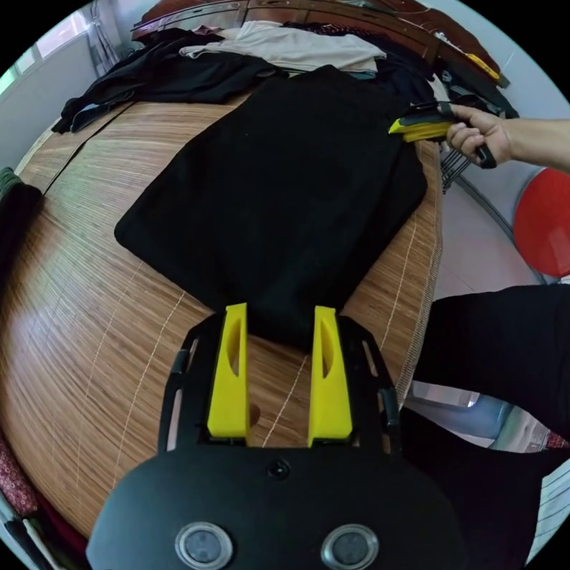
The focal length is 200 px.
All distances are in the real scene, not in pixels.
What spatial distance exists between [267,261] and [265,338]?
0.240 ft

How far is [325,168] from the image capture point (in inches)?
9.35

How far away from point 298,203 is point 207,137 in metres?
0.19

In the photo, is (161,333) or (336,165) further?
(336,165)

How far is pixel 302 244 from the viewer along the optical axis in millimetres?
201

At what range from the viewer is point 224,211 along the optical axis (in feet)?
0.68

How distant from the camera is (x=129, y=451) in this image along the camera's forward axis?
0.13m

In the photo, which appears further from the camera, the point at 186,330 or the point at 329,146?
the point at 329,146

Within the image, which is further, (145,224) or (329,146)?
(329,146)

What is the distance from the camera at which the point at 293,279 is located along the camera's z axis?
0.19 metres

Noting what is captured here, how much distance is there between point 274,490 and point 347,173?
297mm

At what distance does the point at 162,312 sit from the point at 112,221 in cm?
17.5

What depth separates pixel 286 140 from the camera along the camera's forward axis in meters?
0.25

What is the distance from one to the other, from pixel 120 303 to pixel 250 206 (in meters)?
0.19

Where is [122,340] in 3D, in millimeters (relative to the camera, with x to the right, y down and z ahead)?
(-182, 56, 174)

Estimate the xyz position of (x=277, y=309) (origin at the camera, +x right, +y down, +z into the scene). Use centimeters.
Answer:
(-0.6, 2.1, 17.8)

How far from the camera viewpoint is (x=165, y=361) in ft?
0.57

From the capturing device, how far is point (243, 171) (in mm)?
225

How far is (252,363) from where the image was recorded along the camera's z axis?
0.591ft

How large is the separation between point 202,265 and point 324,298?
0.12 meters

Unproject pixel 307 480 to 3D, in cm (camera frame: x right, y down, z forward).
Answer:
(0.7, 5.1, 3.7)
